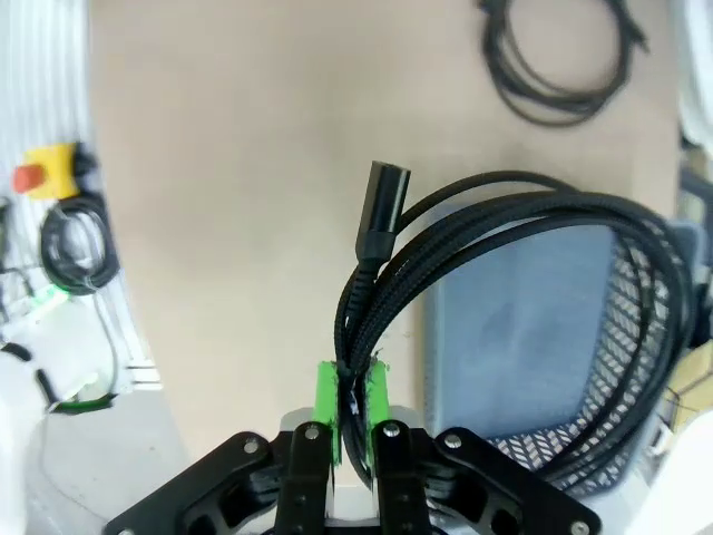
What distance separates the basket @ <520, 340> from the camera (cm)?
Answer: 39.3
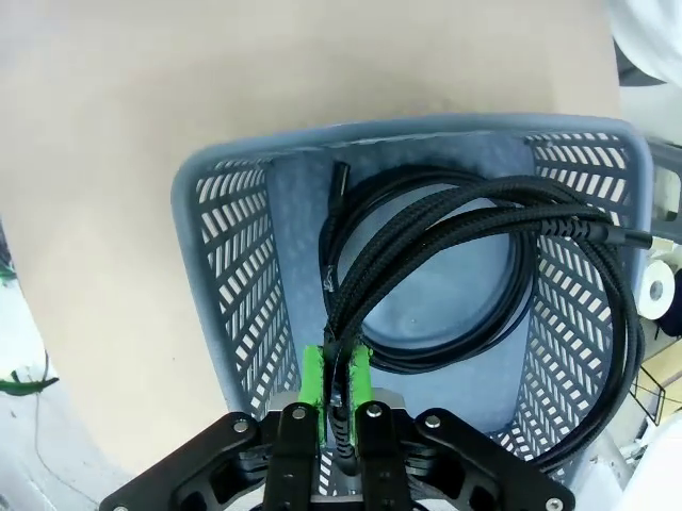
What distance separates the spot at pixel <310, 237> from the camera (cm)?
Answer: 28.2
